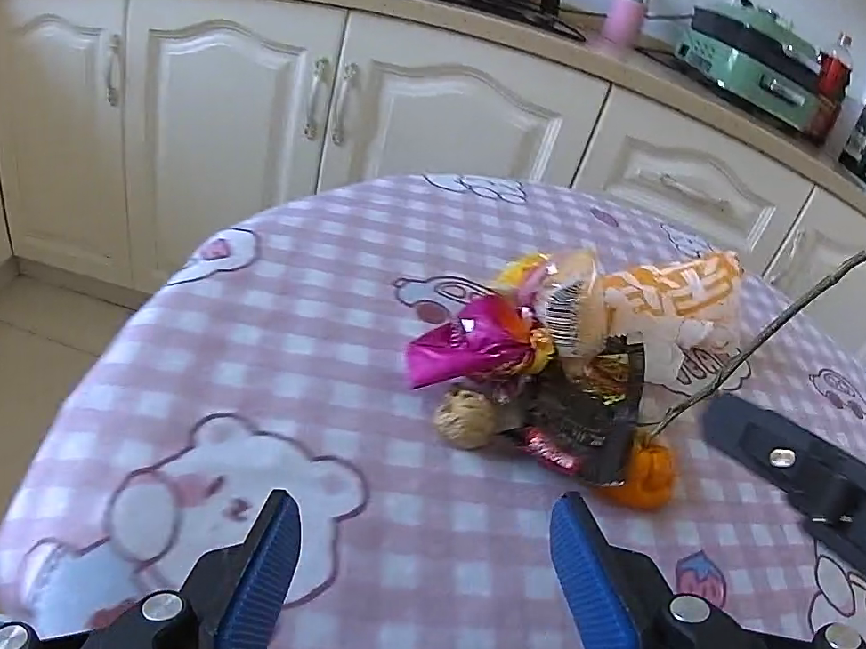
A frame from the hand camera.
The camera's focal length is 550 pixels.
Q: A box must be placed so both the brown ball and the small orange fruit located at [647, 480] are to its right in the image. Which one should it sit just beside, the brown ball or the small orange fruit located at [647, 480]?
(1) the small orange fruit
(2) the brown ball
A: 2
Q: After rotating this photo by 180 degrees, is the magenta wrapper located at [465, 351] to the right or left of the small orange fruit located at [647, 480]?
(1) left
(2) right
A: 2
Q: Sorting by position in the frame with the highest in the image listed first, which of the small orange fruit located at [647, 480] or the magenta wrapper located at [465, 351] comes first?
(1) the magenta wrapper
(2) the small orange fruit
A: 1
